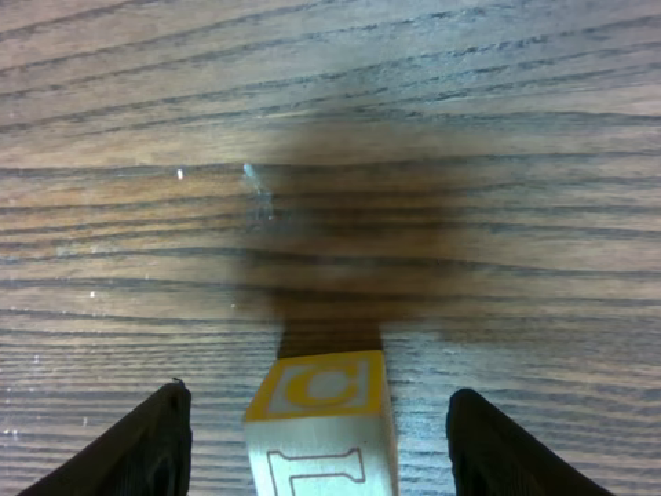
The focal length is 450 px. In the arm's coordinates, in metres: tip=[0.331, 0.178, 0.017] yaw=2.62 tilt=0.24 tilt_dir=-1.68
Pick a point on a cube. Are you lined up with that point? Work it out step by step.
Cube: at (321, 433)
Spot straight below the gripper: (330, 409)
Error right in the picture ≈ -0.001 m
Error up in the picture ≈ -0.003 m
Picture right, in the arm's axes = (cos(yaw), sin(yaw)) = (cos(2.62), sin(2.62)) = (-0.867, 0.498)
Picture up, in the arm's axes = (-sin(yaw), cos(yaw)) = (-0.498, -0.867)
Move = error right × picture right + error up × picture up = -0.001 × (-0.867, 0.498) + (-0.003) × (-0.498, -0.867) = (0.002, 0.002) m
Target = tip + move = (0.331, 0.178) + (0.002, 0.002) = (0.333, 0.180) m
Distance to move = √(0.002² + 0.002²) = 0.003 m
Lined up (within 0.02 m)? 0.003 < 0.02, so yes
